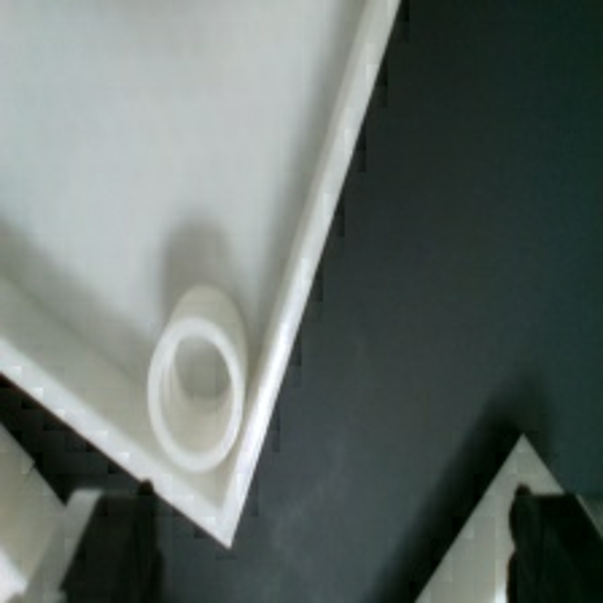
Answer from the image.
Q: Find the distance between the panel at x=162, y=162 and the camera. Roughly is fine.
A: About 16 centimetres from the camera.
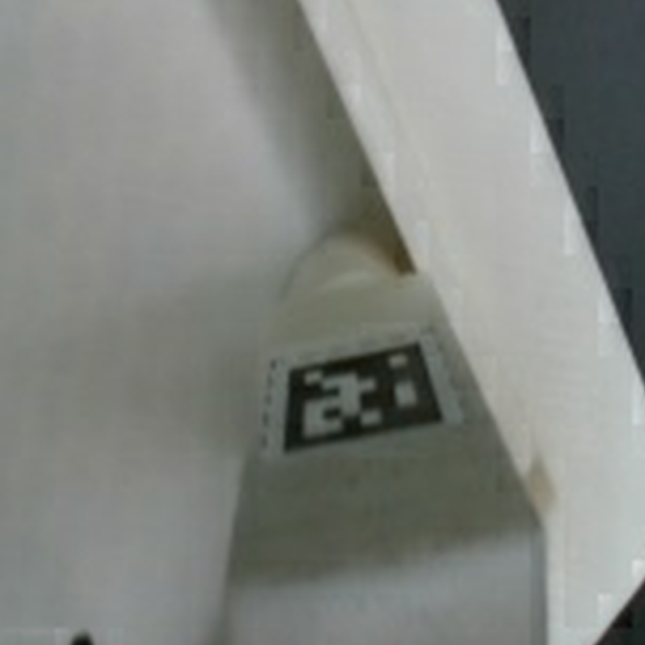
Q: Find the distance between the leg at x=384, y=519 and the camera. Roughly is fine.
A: About 7 centimetres from the camera.
